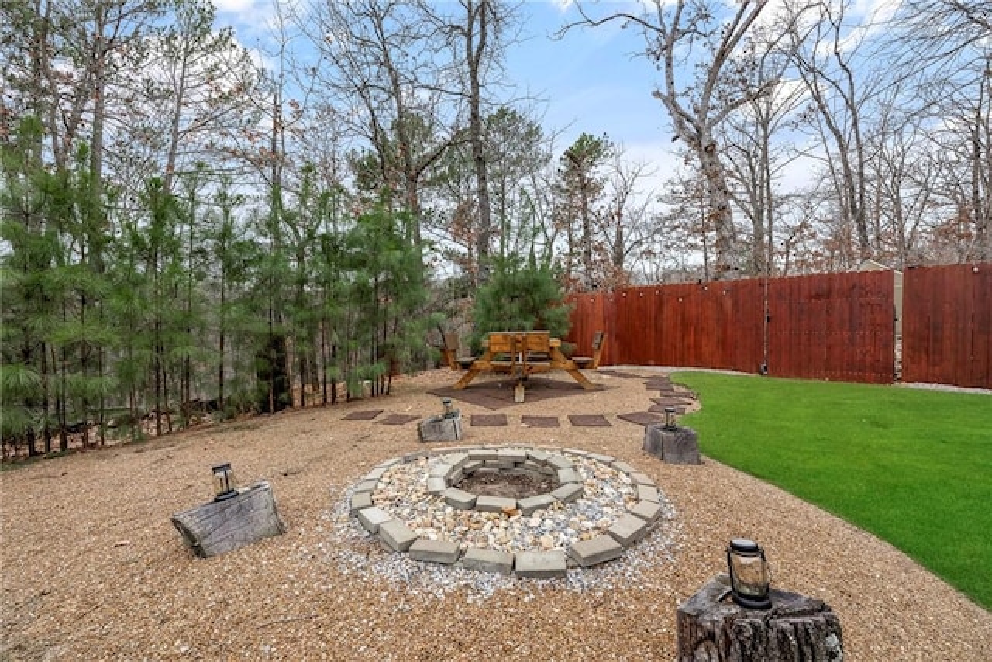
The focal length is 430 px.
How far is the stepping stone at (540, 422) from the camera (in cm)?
418.4
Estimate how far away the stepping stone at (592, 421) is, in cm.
416.8
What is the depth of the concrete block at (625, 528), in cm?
194.8
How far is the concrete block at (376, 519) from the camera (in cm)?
208.4
